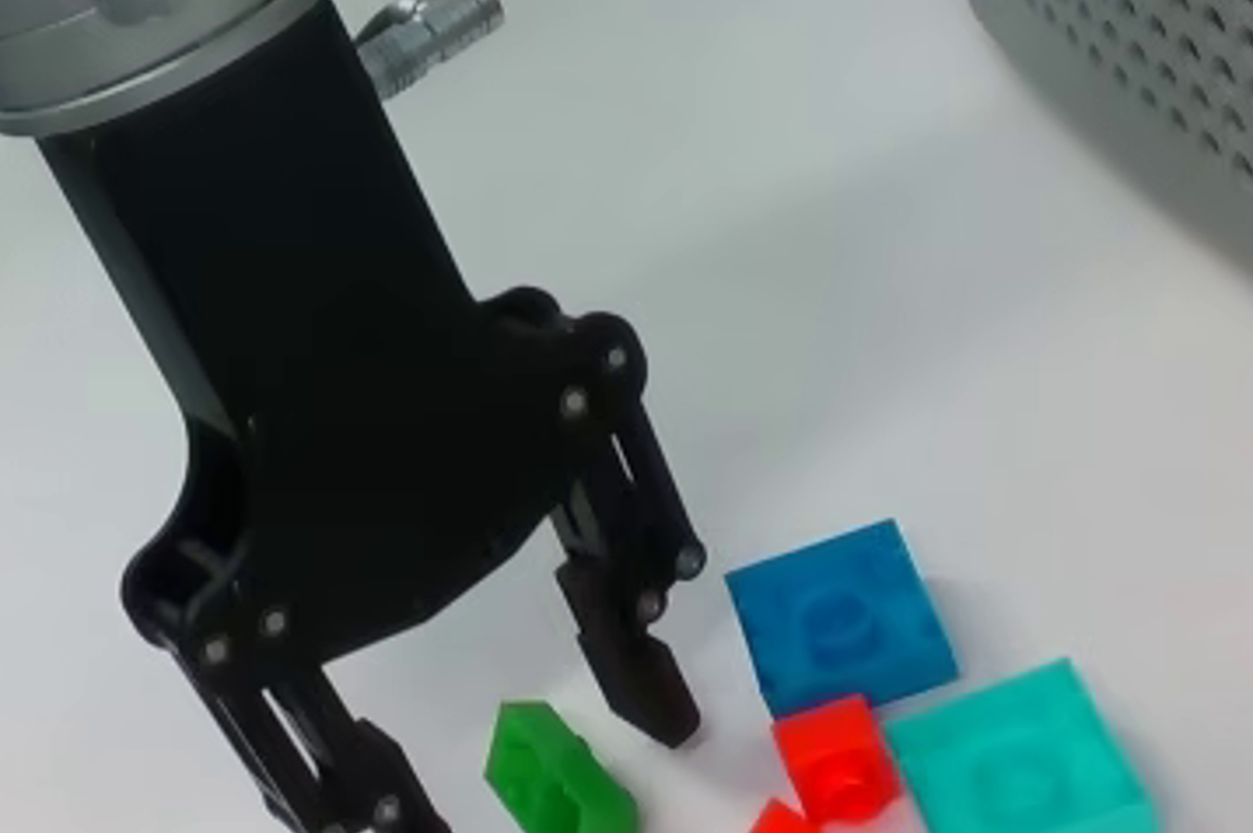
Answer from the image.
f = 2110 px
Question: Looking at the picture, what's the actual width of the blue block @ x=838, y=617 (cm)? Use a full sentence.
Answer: The blue block @ x=838, y=617 measures 3.1cm across.

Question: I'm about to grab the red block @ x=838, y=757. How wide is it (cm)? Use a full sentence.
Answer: The red block @ x=838, y=757 measures 1.5cm across.

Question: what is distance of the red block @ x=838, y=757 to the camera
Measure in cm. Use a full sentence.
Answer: The red block @ x=838, y=757 lies at roughly 33.8cm from the camera.

